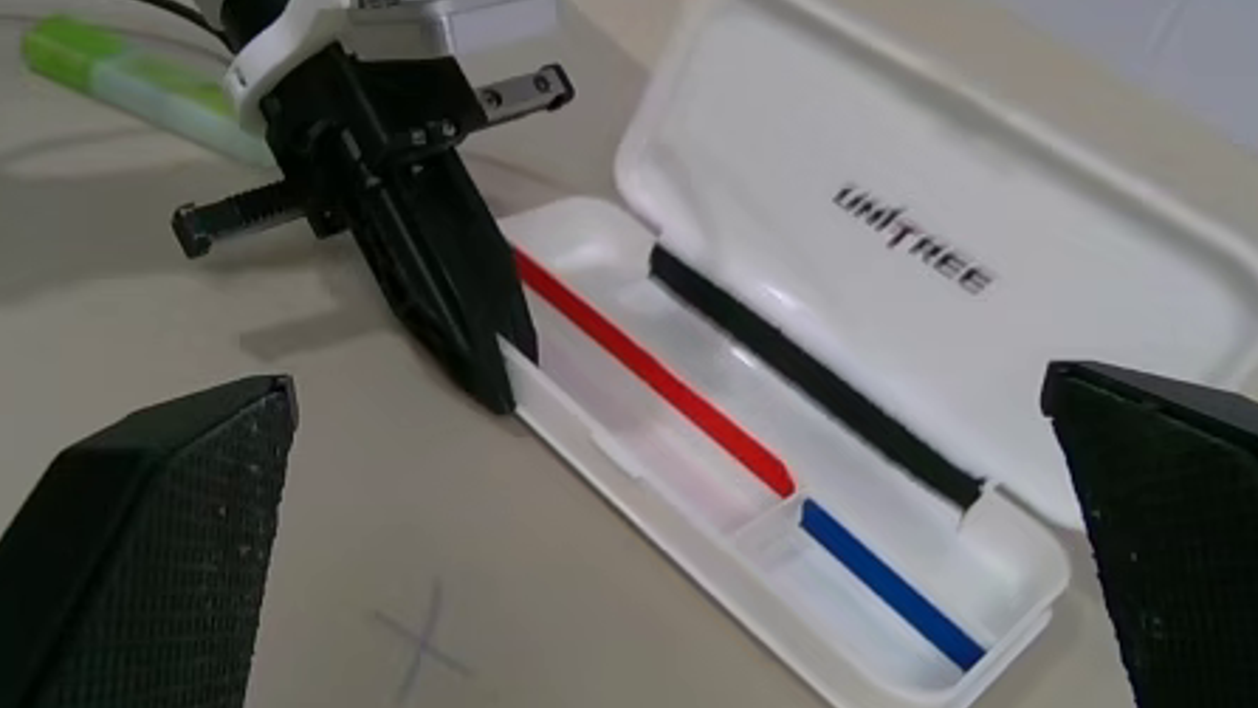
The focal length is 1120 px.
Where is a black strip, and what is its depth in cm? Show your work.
Pixel: (810, 387)
Edges: (651, 258), (974, 500)
Apparent span = sqrt((974 - 651)^2 + (500 - 258)^2) = 404 px
Real span: about 12.6 cm
Depth = focal length * real span / apparent span = 1120 * 12.6 / 404 = 34.9 cm
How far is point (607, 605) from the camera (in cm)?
26.7
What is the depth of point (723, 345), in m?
0.348
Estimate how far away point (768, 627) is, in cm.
25.8
